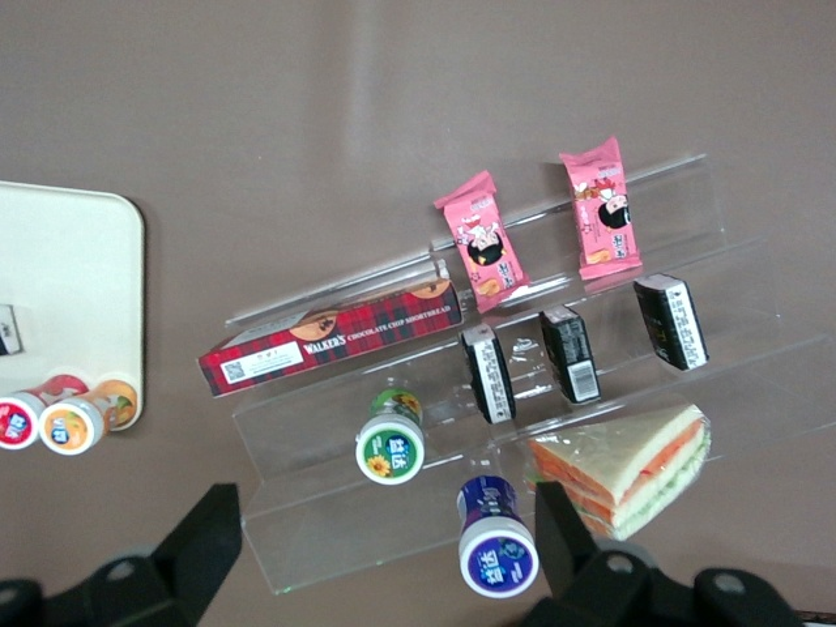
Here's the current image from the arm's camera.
Query: For a vector drawn from the green-capped bottle located at [389, 446] to the sandwich in image coordinates, does its horizontal component point left or right?
1. right 2. left
Result: 1.
Query: Does the right half of the photo contain more or less of the sandwich than the left half?
1. less 2. more
Result: 2.
